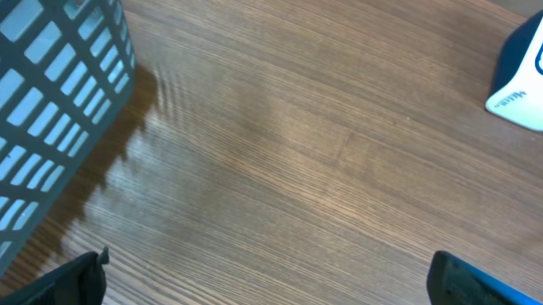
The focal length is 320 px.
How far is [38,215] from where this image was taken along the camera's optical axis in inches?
11.58

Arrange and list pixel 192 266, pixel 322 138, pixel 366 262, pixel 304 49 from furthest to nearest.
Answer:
pixel 304 49, pixel 322 138, pixel 366 262, pixel 192 266

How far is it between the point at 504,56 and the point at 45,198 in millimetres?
539

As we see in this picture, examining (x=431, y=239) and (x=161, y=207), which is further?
(x=431, y=239)

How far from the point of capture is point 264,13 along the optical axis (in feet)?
1.366

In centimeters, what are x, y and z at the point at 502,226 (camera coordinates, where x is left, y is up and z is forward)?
(-26.6, -8.5, 37.0)

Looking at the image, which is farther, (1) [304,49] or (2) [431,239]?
(1) [304,49]

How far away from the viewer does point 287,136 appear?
1.217 feet

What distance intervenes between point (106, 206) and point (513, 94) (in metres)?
0.468

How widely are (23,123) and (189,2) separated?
10.70 inches

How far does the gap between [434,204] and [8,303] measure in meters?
0.388

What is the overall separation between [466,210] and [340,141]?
0.166 m

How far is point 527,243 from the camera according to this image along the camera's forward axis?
368mm

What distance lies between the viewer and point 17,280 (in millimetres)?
296

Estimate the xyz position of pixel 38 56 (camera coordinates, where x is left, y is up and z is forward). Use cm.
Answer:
(13.9, 5.7, 18.9)

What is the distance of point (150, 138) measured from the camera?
35.1 centimetres

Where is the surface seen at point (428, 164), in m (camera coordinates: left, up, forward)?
(-0.186, -0.015, 0.382)

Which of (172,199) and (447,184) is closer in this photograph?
(172,199)

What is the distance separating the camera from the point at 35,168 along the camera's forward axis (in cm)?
24.2

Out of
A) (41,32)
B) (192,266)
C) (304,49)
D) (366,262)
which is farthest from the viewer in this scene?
(304,49)

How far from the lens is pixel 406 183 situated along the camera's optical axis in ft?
1.219

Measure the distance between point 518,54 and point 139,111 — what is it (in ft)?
1.446

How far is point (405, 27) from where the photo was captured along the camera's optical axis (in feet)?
1.434
